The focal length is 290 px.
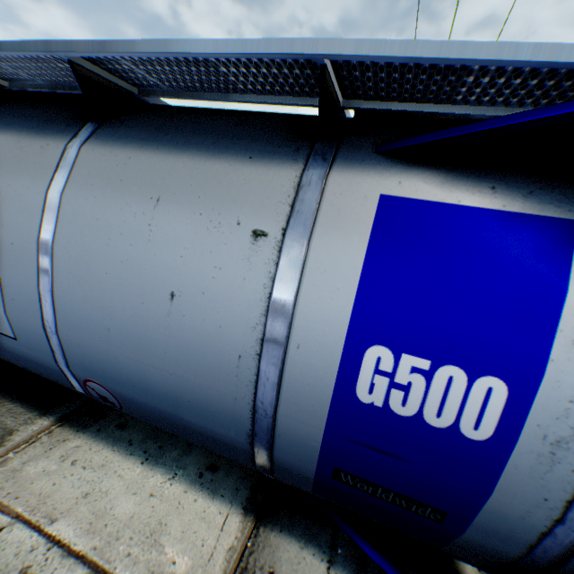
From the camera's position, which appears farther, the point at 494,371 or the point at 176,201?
the point at 176,201

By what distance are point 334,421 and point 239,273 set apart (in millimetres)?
885

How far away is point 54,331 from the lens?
78.5 inches

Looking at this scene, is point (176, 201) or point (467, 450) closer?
point (467, 450)

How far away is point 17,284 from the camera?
1999mm

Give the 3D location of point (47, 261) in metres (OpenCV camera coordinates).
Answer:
(-1.55, -0.17, 1.86)

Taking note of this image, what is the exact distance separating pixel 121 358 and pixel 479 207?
2134mm

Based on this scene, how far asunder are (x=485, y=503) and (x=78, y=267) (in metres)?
2.51

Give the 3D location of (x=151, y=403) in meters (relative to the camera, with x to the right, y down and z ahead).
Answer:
(-0.92, 0.78, 1.94)

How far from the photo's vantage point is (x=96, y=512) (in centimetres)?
204

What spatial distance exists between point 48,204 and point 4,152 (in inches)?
25.4

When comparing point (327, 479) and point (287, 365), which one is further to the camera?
point (327, 479)

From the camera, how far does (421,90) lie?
1495 mm

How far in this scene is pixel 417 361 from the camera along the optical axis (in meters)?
1.25

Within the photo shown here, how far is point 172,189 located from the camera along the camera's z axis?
5.31ft

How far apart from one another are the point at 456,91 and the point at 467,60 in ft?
1.24

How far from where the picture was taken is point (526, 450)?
1.17 m

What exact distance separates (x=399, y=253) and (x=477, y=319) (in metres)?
0.41

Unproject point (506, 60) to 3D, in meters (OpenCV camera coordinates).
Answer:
(0.82, -0.85, 1.08)

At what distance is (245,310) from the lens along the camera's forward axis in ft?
4.83

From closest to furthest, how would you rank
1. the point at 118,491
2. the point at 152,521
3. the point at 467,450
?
1. the point at 467,450
2. the point at 152,521
3. the point at 118,491

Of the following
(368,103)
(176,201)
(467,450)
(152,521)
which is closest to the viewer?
(467,450)

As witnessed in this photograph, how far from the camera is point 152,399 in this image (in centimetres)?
191
